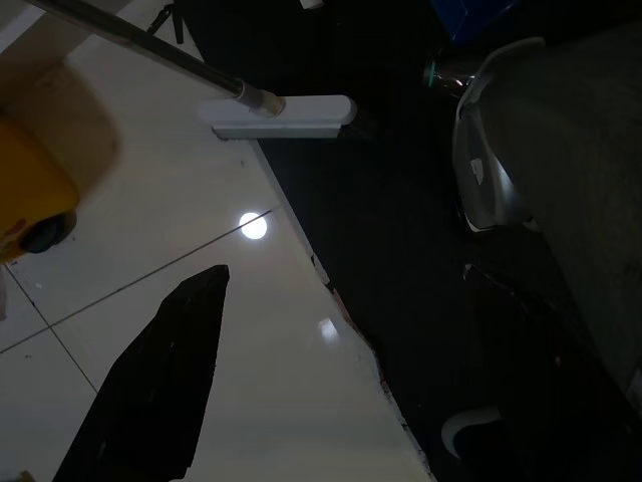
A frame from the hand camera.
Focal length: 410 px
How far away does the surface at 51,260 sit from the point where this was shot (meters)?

approx. 0.741 m

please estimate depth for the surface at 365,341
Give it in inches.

approx. 26.0 in

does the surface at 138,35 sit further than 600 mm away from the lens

no

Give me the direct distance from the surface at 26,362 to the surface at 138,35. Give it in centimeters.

approx. 77.1 cm

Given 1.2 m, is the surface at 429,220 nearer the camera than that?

yes

